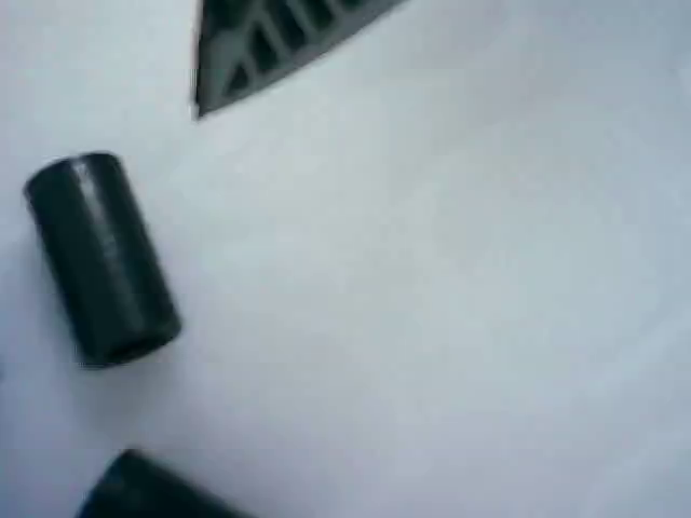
What distance is the surface at (43, 101) from the camera at? 19.1 centimeters
What's the range from the camera to the surface at (45, 125)? 19.2 centimeters
Give the depth of the surface at (172, 80) relative to the camera. 19.3 centimeters
How far from the camera would you say the surface at (27, 114) is? 19.1 centimeters
Quick one: depth of the surface at (381, 35)? 19.5 centimeters
Say whether the surface at (77, 27) is located less than 9 centimeters from the camera that shot this. (yes/no) no
